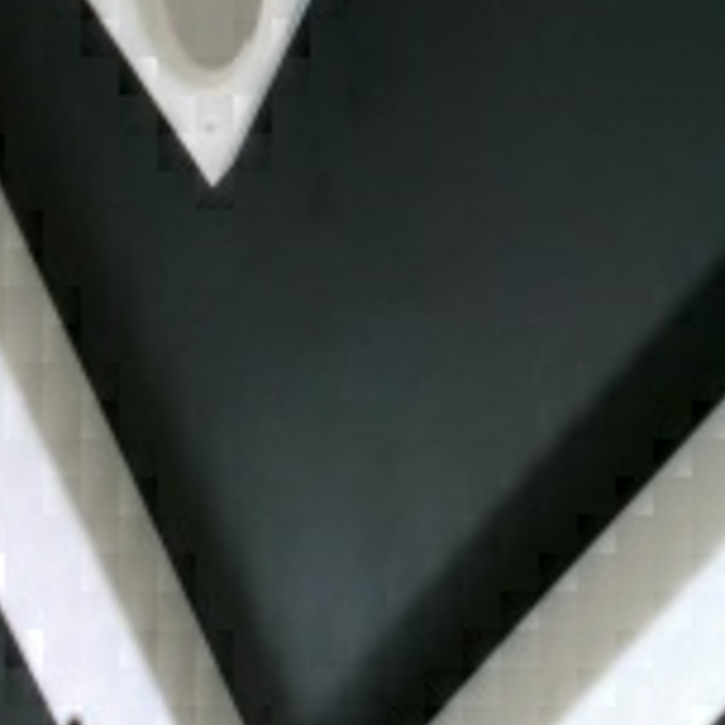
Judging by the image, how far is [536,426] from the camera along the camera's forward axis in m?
0.189

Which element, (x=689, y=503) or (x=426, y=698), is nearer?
(x=689, y=503)

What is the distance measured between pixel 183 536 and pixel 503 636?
0.273ft

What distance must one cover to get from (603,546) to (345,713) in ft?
0.229

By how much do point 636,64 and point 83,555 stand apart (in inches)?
5.45

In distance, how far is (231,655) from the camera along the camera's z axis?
0.192m

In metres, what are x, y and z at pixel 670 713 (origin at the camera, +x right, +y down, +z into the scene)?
(0.067, 0.043, 0.165)

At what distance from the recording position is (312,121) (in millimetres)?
176

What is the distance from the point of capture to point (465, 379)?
0.186 meters

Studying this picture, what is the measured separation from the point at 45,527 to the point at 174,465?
3.7 cm

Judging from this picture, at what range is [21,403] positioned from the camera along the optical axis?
0.150 meters

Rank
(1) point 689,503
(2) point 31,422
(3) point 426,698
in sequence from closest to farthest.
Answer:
(2) point 31,422 → (1) point 689,503 → (3) point 426,698

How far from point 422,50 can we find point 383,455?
0.056 m

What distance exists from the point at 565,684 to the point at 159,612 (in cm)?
9.3

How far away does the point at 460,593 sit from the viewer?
0.193m

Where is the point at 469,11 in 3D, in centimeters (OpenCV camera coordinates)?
(2.5, -4.5, 17.5)

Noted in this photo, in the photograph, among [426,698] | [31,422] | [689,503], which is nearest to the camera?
[31,422]

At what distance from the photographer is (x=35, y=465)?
0.497 ft

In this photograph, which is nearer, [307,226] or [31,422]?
[31,422]

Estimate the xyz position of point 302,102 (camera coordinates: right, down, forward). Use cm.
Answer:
(-1.4, -3.4, 17.6)

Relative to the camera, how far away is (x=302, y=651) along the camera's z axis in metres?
0.193

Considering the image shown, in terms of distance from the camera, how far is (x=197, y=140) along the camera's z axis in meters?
0.146
